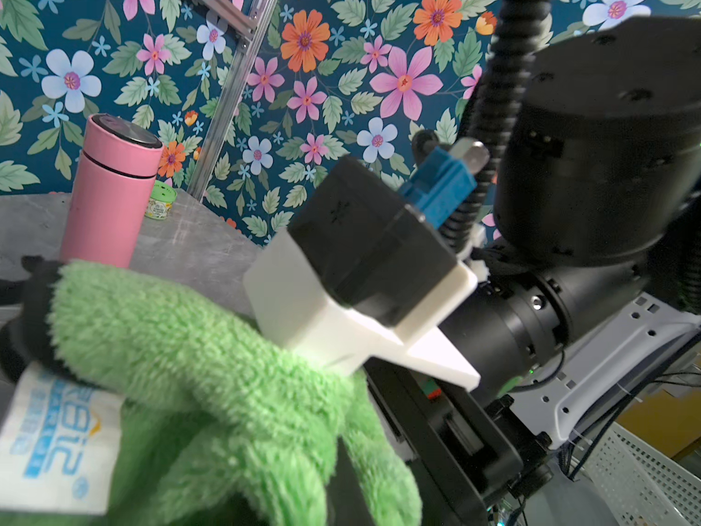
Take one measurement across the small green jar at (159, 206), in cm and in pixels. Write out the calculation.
Real span ≈ 6.7 cm
Endpoints: (155, 219), (167, 185)
Span in pixels = √((167 − 155)² + (219 − 185)²) = 36 px
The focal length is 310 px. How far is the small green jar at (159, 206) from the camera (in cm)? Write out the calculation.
Depth = focal length × real span ÷ span in pixels = 310 × 6.7 ÷ 36 = 57.7 cm
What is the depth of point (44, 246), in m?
0.41
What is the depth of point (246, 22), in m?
0.69
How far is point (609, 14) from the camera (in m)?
0.48
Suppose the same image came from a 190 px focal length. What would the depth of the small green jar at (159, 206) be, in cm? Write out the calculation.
Depth = focal length × real span ÷ span in pixels = 190 × 6.7 ÷ 36 = 35.4 cm
